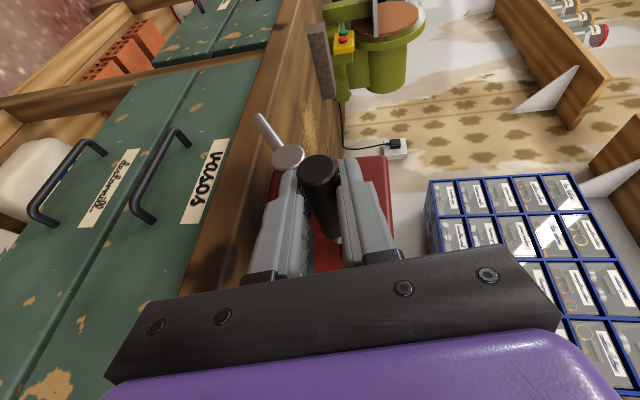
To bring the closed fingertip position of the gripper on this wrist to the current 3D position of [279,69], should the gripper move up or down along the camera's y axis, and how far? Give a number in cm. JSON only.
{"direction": "up", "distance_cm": 18.0}

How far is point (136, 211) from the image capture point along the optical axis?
280 mm

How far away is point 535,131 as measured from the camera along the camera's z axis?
0.948 m

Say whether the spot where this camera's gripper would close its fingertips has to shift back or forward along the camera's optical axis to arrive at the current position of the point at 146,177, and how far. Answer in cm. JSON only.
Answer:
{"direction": "forward", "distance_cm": 14.1}

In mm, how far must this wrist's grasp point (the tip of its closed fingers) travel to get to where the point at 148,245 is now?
236

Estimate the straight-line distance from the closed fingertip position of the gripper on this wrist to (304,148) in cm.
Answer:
34.8

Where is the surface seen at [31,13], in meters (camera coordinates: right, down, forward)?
(-0.884, -0.572, 0.813)

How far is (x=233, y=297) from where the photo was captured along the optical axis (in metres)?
0.068

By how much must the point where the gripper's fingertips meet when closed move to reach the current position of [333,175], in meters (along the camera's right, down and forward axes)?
(0.004, -0.003, -0.029)

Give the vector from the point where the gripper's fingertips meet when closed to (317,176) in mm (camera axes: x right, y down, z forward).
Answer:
(-3, -2, -29)

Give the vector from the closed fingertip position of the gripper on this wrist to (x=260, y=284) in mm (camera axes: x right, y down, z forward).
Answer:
(-18, 31, -84)

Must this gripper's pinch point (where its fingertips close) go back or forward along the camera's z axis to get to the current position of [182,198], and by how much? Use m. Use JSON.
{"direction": "forward", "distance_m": 0.161}

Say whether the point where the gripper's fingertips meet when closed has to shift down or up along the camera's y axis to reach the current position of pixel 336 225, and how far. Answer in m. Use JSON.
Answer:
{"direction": "down", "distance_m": 0.024}

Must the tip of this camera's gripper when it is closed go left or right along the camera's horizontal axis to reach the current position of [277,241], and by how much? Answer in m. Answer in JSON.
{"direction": "left", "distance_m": 0.018}

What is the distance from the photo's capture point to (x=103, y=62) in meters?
0.822

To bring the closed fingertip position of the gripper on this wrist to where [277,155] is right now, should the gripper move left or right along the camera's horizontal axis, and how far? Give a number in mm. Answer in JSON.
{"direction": "left", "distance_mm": 36}

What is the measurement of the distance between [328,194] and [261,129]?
143 millimetres

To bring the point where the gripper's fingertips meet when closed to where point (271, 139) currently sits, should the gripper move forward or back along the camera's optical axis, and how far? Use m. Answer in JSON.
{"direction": "forward", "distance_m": 0.079}

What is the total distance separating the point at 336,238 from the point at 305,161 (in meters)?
0.060
